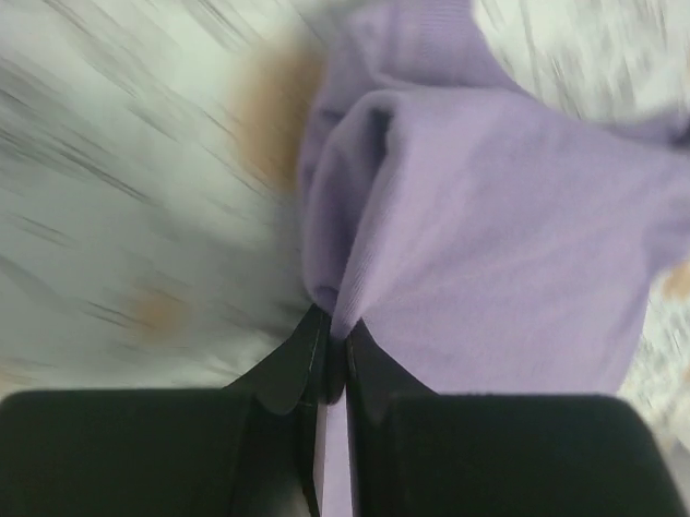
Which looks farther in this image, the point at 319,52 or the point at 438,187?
the point at 438,187

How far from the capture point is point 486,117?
0.143 metres

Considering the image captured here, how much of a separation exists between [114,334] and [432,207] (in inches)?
4.17

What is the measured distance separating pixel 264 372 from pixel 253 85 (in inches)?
2.79

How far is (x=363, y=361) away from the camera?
9.3 cm

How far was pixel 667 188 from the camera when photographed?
23.2cm

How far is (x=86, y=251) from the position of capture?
10.4cm

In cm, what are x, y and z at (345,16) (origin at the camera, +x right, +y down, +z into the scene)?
(0.0, -6.4, 11.3)

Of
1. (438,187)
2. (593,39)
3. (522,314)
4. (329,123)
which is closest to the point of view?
(329,123)

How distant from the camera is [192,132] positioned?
106 millimetres

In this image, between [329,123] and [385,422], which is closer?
[385,422]

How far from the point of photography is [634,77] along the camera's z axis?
7.46 inches

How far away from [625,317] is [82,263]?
31.4 cm

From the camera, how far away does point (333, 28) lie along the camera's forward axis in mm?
112

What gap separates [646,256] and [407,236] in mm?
210

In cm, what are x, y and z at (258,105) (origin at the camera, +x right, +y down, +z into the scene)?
(-2.3, -4.0, 11.1)

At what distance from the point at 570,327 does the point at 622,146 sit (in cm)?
10.5

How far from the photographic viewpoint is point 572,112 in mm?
178

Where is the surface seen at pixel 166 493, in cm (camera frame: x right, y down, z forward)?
(-1.2, 1.6, 2.8)

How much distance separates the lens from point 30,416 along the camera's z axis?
31mm

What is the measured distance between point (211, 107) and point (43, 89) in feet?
0.114

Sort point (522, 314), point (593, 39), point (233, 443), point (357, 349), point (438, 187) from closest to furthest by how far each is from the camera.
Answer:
point (233, 443) < point (357, 349) < point (438, 187) < point (593, 39) < point (522, 314)
